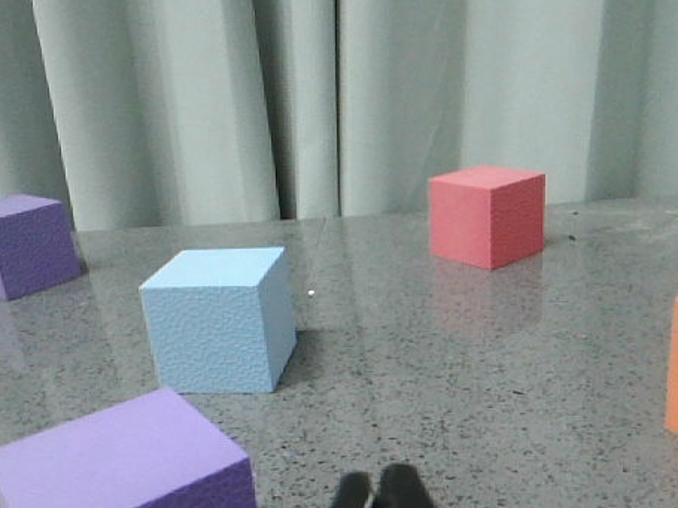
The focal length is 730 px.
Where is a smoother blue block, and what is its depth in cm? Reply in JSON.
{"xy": [219, 310], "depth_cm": 36.3}
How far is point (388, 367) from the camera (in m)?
0.397
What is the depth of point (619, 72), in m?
0.662
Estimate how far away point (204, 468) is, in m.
0.211
